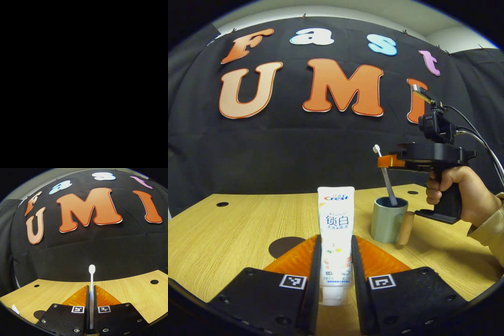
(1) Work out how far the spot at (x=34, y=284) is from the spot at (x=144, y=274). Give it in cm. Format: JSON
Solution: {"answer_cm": 86.5}
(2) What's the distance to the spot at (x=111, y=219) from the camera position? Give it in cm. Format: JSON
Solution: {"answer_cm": 32.2}
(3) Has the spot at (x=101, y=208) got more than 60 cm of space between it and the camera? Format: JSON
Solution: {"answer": false}
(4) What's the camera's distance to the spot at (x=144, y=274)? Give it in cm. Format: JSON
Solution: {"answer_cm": 34.7}
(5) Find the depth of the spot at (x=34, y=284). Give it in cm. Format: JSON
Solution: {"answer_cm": 48.3}
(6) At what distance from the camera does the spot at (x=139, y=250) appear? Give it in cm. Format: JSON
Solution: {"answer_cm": 32.7}
